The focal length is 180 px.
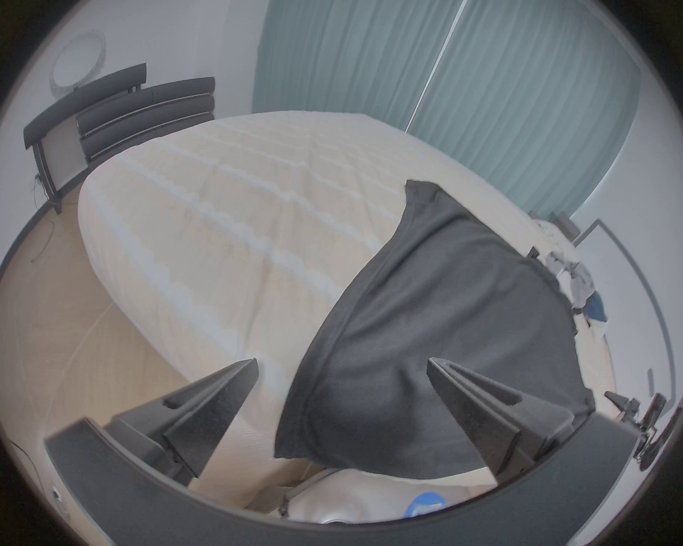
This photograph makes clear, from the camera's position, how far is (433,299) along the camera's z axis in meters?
0.164

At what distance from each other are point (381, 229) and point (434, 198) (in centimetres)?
18.6

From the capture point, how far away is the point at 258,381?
0.096m

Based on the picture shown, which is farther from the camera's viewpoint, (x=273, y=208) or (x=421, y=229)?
(x=421, y=229)

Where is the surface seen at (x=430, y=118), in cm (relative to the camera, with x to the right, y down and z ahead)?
(68.6, -117.7, 106.3)

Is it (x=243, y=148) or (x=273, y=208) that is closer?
(x=273, y=208)

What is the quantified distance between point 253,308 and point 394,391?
111 mm

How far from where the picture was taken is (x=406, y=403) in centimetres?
10.3

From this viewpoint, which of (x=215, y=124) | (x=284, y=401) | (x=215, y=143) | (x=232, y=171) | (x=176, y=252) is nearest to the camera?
(x=284, y=401)

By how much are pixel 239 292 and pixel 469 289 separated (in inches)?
9.28

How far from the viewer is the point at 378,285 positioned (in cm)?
15.6

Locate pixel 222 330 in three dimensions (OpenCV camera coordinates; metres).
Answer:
(-0.077, 0.038, 0.105)

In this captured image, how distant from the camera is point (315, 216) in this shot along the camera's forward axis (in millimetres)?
192

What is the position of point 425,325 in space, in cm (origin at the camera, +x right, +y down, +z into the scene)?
(7.2, 4.5, 14.5)

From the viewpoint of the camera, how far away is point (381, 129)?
0.728m

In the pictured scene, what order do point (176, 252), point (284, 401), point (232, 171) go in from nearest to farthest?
point (284, 401), point (176, 252), point (232, 171)

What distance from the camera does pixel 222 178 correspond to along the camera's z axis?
0.190 m

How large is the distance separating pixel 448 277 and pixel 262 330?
0.194 m

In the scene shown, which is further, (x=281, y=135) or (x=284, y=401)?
(x=281, y=135)

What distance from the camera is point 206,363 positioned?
93 mm

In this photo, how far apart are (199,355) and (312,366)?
0.075 m

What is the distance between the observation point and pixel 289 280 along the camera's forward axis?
0.139m

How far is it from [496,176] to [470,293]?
166.0 centimetres
